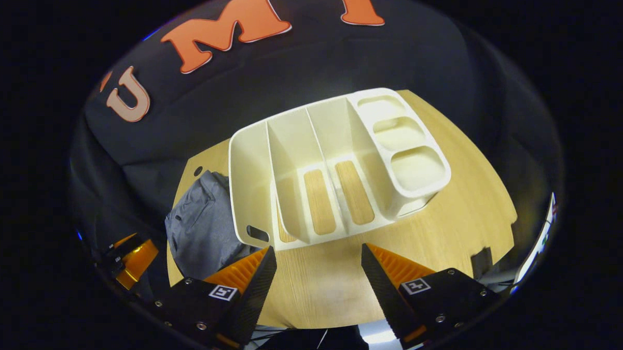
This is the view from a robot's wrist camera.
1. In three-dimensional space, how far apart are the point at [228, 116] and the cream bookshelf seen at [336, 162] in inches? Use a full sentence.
The Euclidean distance from the point at [228, 116] to the cream bookshelf seen at [336, 162] measures 18.1 inches.
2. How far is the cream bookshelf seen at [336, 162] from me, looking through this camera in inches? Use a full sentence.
The cream bookshelf seen at [336, 162] appears at a camera distance of 16.5 inches.
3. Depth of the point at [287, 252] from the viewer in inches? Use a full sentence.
The camera is separated from the point at [287, 252] by 12.5 inches.
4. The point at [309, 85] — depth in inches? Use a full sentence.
The picture puts the point at [309, 85] at a depth of 20.0 inches.
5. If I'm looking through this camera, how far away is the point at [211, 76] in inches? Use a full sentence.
In camera coordinates, the point at [211, 76] has a depth of 14.3 inches.
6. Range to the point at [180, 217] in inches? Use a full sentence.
The z-distance from the camera to the point at [180, 217] is 16.0 inches.
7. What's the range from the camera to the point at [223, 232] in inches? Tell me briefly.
The point at [223, 232] is at a depth of 13.6 inches.
